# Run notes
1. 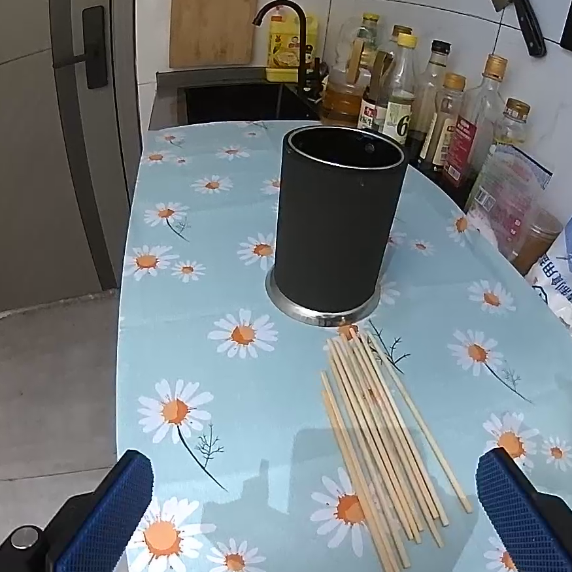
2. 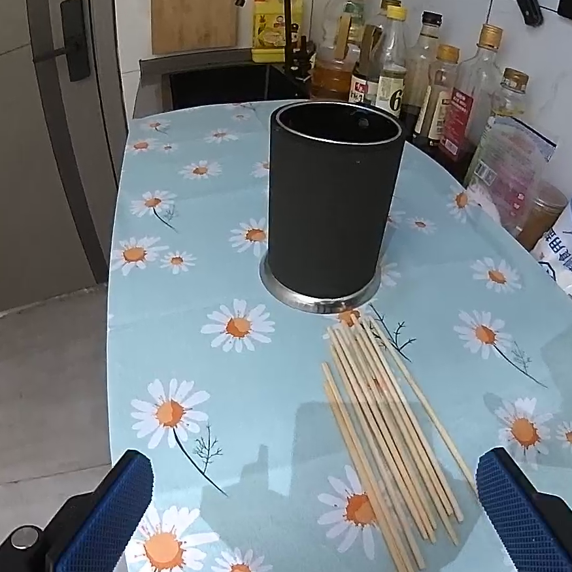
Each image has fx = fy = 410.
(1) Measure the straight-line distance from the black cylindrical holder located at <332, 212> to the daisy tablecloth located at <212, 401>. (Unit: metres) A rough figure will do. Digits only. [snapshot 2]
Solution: 0.17
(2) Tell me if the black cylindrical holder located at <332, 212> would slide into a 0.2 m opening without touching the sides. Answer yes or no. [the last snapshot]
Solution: Yes.
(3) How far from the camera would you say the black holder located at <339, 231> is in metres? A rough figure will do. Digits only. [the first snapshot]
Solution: 0.32
